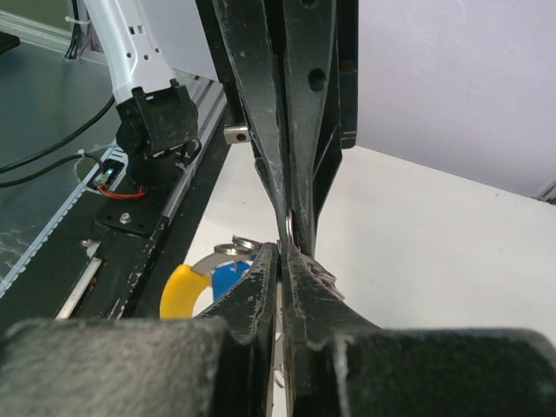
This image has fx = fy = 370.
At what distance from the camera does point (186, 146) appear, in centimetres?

55.6 centimetres

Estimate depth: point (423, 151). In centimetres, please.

79.8 centimetres

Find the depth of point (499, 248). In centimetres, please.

62.1 centimetres

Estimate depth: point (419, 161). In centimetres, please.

81.5 centimetres

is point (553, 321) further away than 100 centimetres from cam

no

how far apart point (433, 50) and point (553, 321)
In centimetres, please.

48.0 centimetres

